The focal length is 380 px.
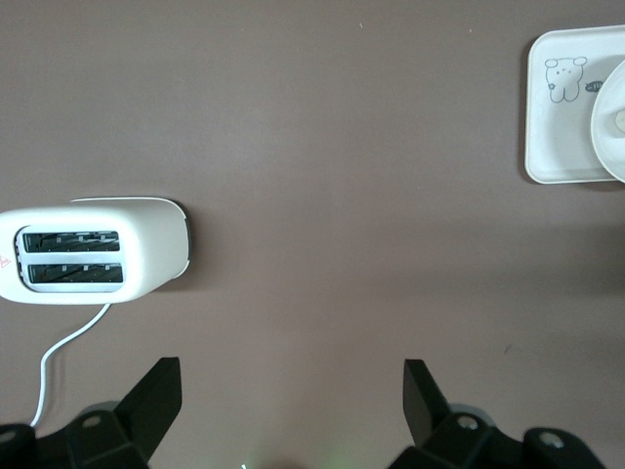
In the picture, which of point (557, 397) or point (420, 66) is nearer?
point (420, 66)

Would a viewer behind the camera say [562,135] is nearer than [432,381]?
No

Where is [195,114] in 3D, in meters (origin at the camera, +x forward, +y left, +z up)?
(0.602, 0.191, 0.198)

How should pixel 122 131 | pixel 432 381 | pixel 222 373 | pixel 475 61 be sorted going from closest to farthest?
pixel 432 381
pixel 475 61
pixel 122 131
pixel 222 373

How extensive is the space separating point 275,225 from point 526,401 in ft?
1.739

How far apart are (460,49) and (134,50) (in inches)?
19.89

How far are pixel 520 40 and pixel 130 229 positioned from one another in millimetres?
616

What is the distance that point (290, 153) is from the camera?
605 millimetres

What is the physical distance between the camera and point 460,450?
9.2 cm

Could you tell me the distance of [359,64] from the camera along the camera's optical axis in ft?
1.897

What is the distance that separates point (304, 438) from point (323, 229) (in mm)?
385

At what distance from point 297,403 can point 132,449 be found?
25.10 inches

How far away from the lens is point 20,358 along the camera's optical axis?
687 mm

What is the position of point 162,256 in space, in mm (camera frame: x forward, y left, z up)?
(529, 214, -25)

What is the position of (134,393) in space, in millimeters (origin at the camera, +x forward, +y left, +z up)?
(121, 58, -50)

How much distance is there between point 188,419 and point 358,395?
1.034 feet

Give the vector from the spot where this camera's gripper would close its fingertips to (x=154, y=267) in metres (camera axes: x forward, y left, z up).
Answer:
(0.346, 0.207, 0.024)

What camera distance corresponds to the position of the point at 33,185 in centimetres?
63.4

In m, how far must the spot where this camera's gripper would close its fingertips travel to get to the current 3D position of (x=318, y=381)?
0.536

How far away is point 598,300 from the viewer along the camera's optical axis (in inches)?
24.30

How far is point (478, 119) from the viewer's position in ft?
1.911

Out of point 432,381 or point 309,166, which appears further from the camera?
point 309,166

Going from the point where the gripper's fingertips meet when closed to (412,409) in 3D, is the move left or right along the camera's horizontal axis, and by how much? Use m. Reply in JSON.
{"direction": "right", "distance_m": 0.046}

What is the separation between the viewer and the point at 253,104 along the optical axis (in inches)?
23.44

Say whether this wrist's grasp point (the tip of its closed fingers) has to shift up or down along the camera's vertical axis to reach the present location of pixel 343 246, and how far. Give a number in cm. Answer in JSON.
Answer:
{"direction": "up", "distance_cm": 4.9}

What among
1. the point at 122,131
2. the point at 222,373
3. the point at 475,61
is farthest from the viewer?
the point at 222,373

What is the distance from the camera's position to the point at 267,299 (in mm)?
646
